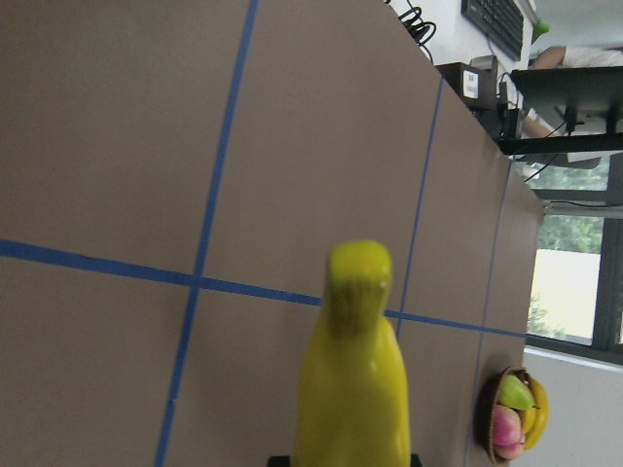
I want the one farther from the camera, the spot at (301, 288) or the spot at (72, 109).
the spot at (301, 288)
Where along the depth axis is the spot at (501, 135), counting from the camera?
46.6 inches
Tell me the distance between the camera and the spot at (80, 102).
12.1 inches
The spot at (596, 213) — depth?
50.3 inches
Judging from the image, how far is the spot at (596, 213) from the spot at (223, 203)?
48.9 inches
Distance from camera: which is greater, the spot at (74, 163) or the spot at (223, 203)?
the spot at (223, 203)
